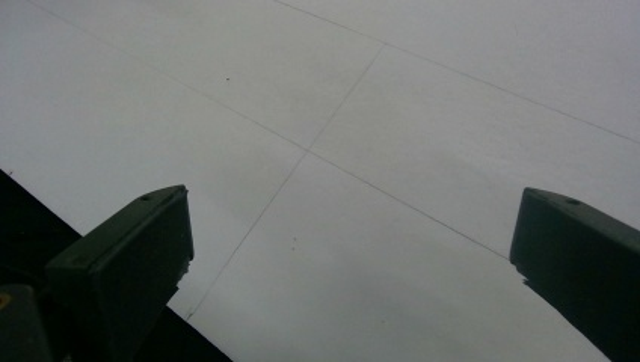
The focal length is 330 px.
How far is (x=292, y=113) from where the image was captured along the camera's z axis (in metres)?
0.203

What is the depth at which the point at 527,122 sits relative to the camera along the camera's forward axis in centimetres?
18.6

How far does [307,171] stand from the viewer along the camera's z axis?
0.616 feet

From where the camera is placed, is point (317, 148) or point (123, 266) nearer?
point (123, 266)

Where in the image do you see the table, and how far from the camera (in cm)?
(378, 113), 19.7 cm

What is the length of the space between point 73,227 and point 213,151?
90 millimetres

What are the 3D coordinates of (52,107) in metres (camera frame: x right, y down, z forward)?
(-0.183, -0.050, 0.223)

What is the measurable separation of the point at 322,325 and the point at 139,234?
0.371 feet

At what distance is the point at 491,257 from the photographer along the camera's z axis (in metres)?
0.161

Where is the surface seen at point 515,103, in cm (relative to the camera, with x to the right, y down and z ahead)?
(11.5, -4.5, 19.1)

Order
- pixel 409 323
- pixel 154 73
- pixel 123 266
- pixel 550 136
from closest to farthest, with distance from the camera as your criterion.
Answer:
pixel 123 266
pixel 409 323
pixel 550 136
pixel 154 73

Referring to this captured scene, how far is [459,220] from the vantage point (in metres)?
0.169

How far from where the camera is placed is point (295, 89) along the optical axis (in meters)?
0.210

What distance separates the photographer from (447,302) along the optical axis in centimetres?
15.6

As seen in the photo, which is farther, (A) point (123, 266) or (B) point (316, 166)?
(B) point (316, 166)

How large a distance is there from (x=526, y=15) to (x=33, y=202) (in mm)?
332

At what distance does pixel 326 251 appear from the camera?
0.170m

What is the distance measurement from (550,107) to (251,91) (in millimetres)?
180
